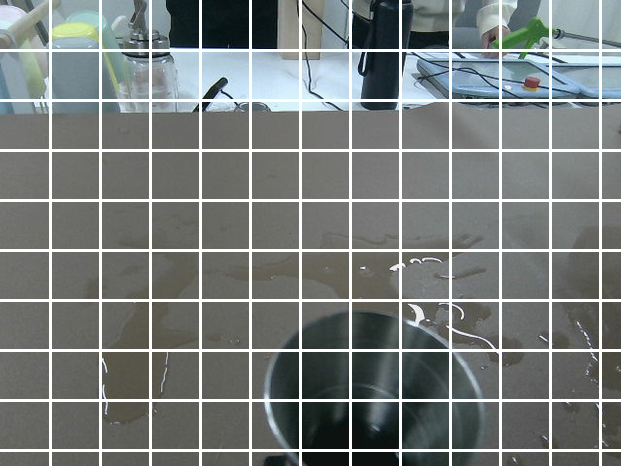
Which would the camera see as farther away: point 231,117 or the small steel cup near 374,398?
Point 231,117.
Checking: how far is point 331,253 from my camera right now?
12.7 inches.
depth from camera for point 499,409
9.1 inches.
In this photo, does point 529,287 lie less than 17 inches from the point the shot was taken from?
Yes.
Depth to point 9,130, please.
17.5 inches.
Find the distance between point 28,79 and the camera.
19.7 inches.
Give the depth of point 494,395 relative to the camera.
9.3 inches.
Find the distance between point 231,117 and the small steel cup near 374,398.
17.0 inches.
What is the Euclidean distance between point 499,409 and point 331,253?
5.7 inches.
